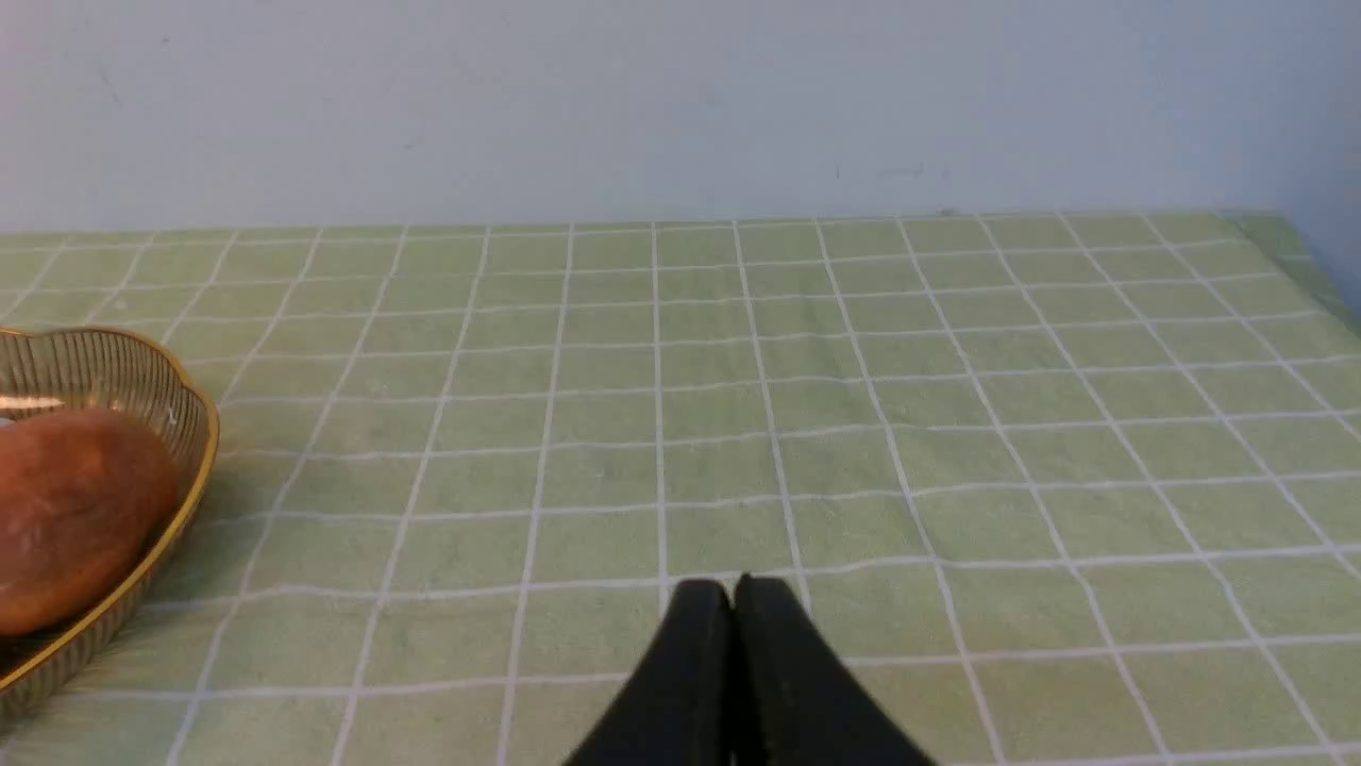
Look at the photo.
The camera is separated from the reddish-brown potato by 29.0 cm.
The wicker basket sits 36.8 cm from the camera.
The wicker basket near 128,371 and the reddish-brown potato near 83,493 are 9.3 cm apart.
